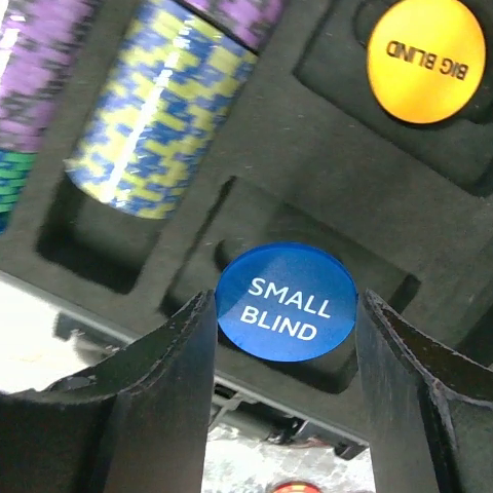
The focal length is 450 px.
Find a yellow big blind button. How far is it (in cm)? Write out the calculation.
Pixel: (426, 45)
Edges: (368, 62), (485, 62)
Size in the image = 485 − 368 = 117 px
Actual size ≈ 4.7 cm
Depth = focal length × actual size ÷ size in the image = 450 × 4.7 ÷ 117 = 18.1 cm
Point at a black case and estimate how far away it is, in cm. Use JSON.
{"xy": [353, 184], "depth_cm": 16.9}
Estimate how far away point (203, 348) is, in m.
0.111
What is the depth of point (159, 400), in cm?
7.5
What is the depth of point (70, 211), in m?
0.183
